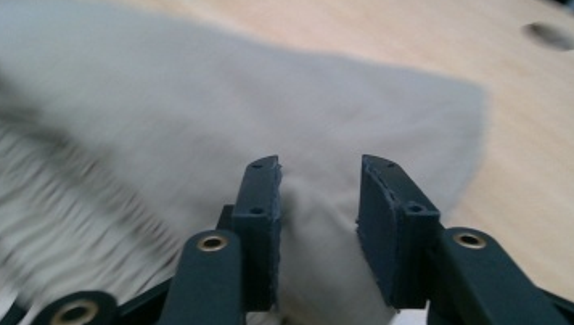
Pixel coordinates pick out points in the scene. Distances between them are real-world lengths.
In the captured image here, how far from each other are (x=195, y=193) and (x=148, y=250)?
2.6 cm

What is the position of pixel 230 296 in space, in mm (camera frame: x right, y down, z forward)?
(-9, 21, 54)

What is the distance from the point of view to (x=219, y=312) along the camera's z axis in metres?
0.051

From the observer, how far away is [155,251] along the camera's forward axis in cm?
12.9

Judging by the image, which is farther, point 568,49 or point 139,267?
point 568,49

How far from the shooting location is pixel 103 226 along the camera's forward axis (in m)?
0.139

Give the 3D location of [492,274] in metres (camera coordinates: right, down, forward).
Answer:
(0.035, 0.019, 0.059)

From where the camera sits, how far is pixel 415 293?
0.076 metres

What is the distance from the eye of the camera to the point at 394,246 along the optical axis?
0.076 metres

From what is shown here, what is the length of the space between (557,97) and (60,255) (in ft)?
1.139

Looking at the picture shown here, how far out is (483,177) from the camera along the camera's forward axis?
0.210 m

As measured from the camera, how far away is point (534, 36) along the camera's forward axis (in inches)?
13.36

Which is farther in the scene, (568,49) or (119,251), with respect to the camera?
(568,49)

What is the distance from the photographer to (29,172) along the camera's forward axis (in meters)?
0.162

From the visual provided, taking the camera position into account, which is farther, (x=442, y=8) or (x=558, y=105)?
(x=442, y=8)

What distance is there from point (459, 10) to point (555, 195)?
223mm

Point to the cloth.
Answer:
(217, 118)

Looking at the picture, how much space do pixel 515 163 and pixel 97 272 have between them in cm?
23.9
